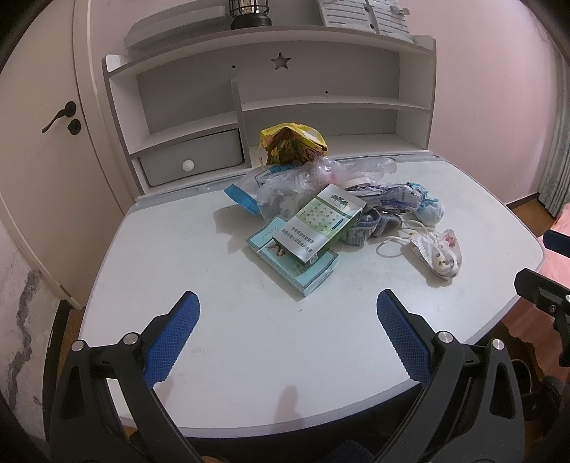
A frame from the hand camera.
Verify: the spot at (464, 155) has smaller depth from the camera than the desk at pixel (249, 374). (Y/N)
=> N
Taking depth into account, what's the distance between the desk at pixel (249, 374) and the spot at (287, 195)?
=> about 20.8 centimetres
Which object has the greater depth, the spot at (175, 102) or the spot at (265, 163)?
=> the spot at (175, 102)
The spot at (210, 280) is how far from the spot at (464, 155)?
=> about 120.9 centimetres
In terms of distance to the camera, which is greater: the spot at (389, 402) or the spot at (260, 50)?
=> the spot at (260, 50)
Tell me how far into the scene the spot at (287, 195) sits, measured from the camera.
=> about 27.5 centimetres
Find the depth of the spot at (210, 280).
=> about 24.6 centimetres
